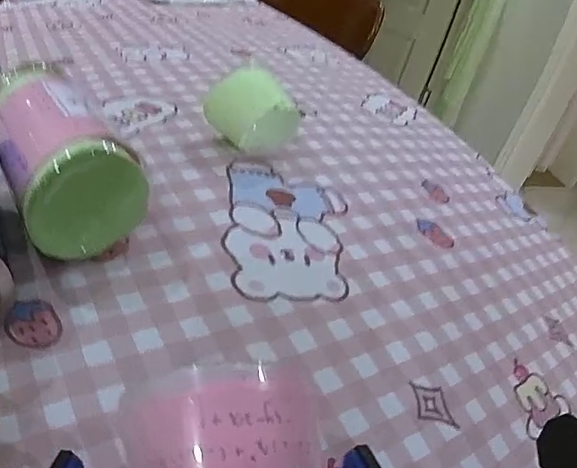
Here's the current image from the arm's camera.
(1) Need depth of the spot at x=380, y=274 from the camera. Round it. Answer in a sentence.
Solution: Relative to the camera, the spot at x=380, y=274 sits at a depth of 11 inches.
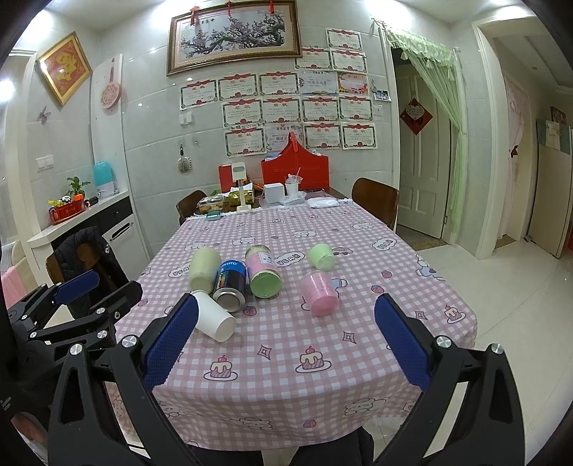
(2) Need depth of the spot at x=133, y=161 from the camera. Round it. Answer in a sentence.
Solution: Relative to the camera, the spot at x=133, y=161 sits at a depth of 53 inches.
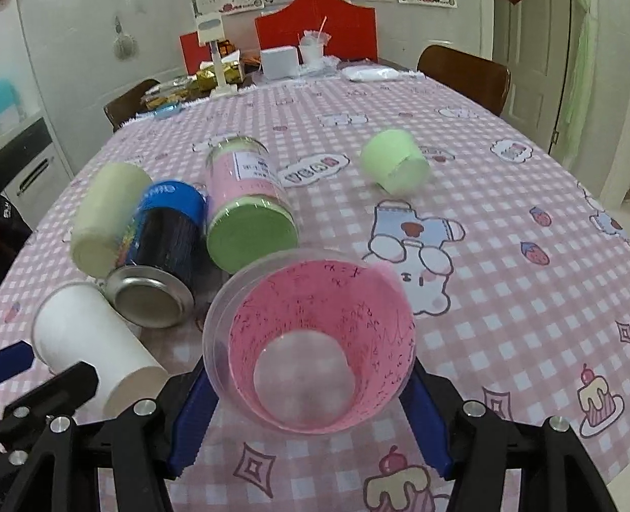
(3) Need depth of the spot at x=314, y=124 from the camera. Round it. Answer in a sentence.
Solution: Relative to the camera, the spot at x=314, y=124 sits at a depth of 18 inches.
